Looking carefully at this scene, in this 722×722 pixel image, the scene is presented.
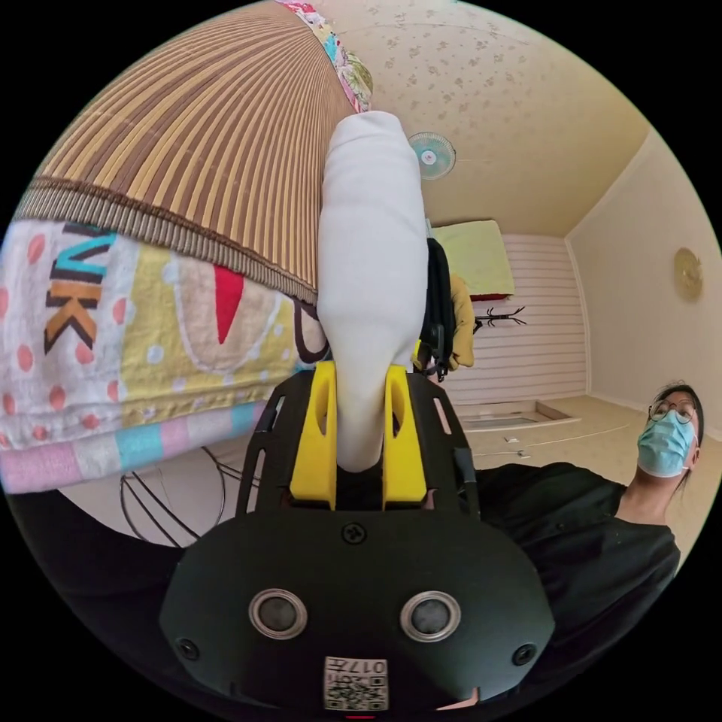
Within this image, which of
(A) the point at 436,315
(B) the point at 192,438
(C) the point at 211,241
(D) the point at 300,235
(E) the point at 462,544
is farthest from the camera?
(A) the point at 436,315

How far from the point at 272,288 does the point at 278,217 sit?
0.07 meters

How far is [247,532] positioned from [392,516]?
4.1cm

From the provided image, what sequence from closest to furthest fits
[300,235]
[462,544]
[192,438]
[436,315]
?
1. [462,544]
2. [192,438]
3. [300,235]
4. [436,315]

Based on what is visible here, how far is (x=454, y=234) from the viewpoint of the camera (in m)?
2.34

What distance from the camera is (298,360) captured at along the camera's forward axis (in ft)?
0.68

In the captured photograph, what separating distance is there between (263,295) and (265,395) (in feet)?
0.30

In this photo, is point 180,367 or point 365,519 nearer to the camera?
point 365,519

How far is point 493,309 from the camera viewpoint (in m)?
2.61

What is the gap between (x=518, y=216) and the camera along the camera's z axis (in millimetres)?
1962

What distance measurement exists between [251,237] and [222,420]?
14.4 cm

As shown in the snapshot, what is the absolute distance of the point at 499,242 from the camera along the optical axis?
7.157ft

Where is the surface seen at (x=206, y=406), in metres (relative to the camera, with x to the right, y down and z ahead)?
(-0.118, 0.027, 0.129)

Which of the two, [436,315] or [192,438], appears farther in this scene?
[436,315]

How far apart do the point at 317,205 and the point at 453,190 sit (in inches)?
101.34

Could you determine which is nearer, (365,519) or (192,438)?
(365,519)

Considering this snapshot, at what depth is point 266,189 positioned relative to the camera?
12.7cm

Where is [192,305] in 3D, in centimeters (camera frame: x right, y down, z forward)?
(-9.4, -3.4, 8.9)

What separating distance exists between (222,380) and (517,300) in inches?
133.97

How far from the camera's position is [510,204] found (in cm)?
179.3

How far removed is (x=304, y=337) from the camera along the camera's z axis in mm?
199

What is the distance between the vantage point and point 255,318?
13.8cm

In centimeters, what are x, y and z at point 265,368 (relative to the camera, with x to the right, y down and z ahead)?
(-8.4, -0.1, 16.7)
